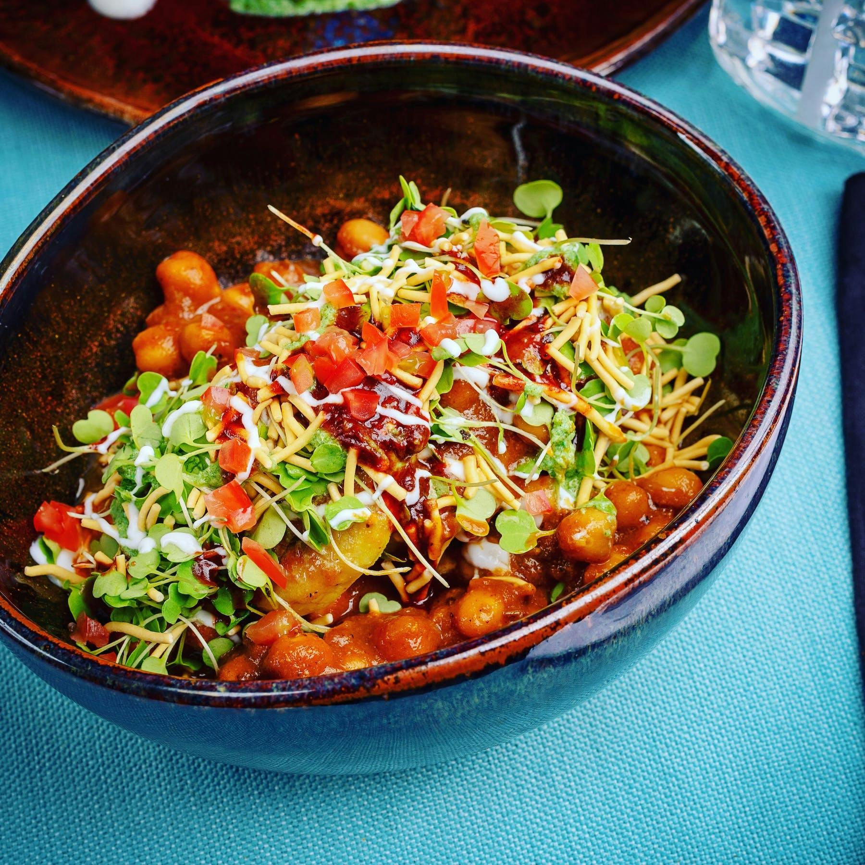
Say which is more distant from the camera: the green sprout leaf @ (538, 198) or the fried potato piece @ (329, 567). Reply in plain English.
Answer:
Looks like the green sprout leaf.
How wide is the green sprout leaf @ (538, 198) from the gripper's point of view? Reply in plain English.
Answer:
I'd estimate 11 mm.
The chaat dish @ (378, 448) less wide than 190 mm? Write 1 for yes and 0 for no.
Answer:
1
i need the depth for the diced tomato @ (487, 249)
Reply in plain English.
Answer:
About 306 mm from the camera.
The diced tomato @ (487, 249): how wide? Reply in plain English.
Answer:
That'd be about 5 mm.
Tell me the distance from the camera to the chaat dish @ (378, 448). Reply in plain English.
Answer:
It's about 284 mm away.
